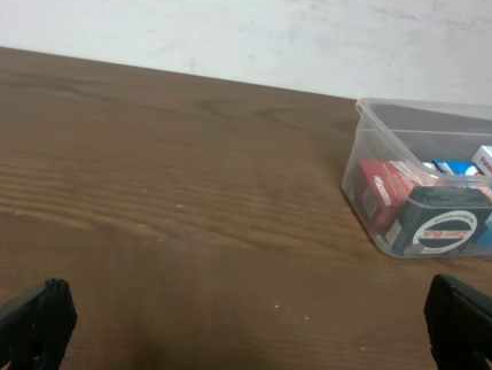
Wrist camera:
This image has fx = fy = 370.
Input: The container located at (434,214) - right of the hand or not?
Output: Yes
